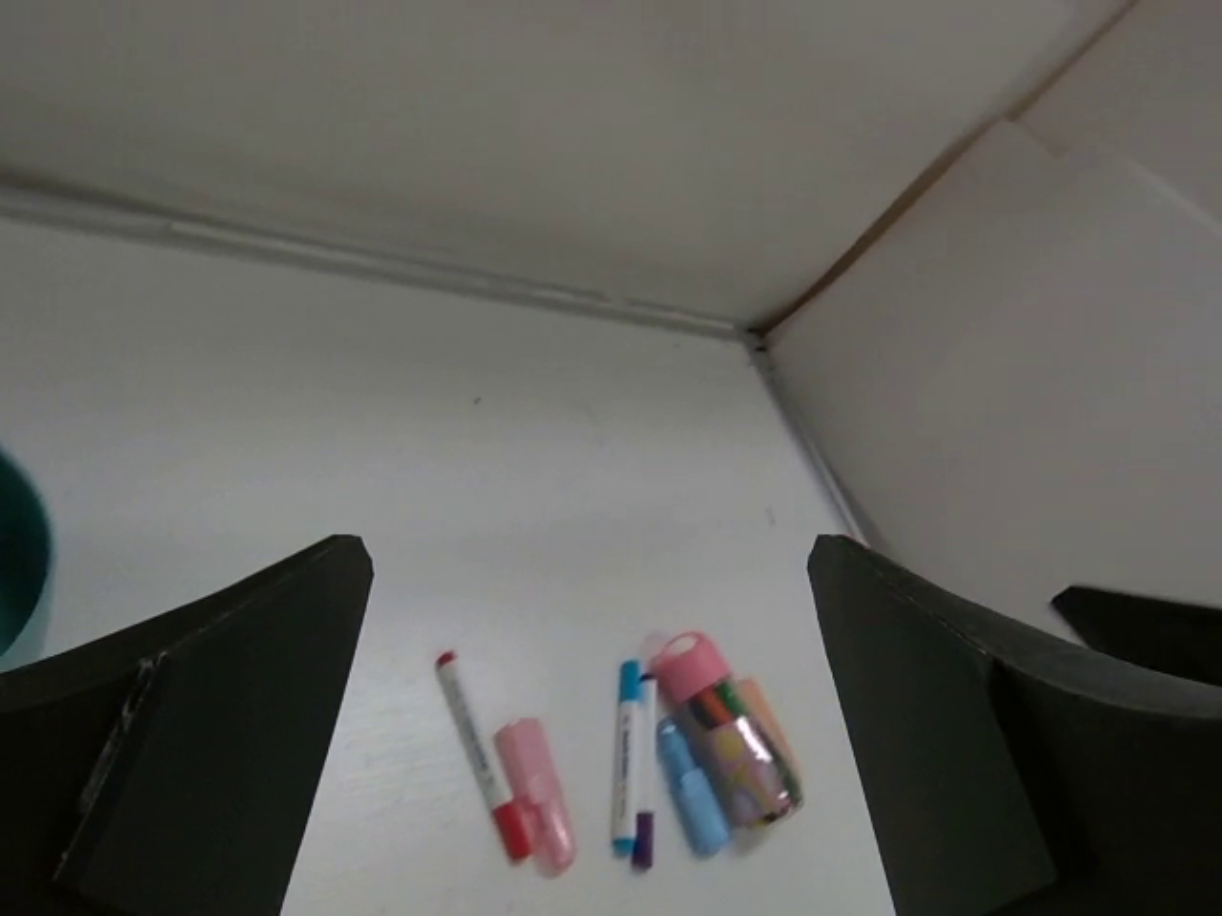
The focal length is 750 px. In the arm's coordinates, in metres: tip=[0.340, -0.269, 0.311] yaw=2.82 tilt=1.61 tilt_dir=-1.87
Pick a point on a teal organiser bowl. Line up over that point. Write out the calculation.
Teal organiser bowl: at (23, 516)
Where the gripper would land: (265, 873)
Offset right in the picture ≈ -0.141 m
Offset up in the picture ≈ 0.098 m
Picture right, in the arm's axes = (cos(yaw), sin(yaw)) = (cos(2.82), sin(2.82)) = (-0.949, 0.316)
Picture up, in the arm's axes = (-sin(yaw), cos(yaw)) = (-0.316, -0.949)
Move = offset right × picture right + offset up × picture up = -0.141 × (-0.949, 0.316) + 0.098 × (-0.316, -0.949) = (0.103, -0.138) m
New position = tip + move = (0.340, -0.269) + (0.103, -0.138) = (0.443, -0.407) m
Length of the move = √(0.103² + (-0.138)²) = 0.172 m
Lined up already (within 0.02 m)? 0.172 ≥ 0.02, so no
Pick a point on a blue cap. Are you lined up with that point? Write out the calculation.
Blue cap: at (701, 815)
Where the gripper would land: (265, 873)
Offset right in the picture ≈ 0.249 m
Offset up in the picture ≈ 0.062 m
Picture right, in the arm's axes = (cos(yaw), sin(yaw)) = (cos(2.82), sin(2.82)) = (-0.949, 0.316)
Picture up, in the arm's axes = (-sin(yaw), cos(yaw)) = (-0.316, -0.949)
Move = offset right × picture right + offset up × picture up = 0.249 × (-0.949, 0.316) + 0.062 × (-0.316, -0.949) = (-0.256, 0.020) m
New position = tip + move = (0.340, -0.269) + (-0.256, 0.020) = (0.084, -0.249) m
Length of the move = √((-0.256)² + 0.020²) = 0.257 m
Lined up (within 0.02 m)? 0.257 ≥ 0.02, so no
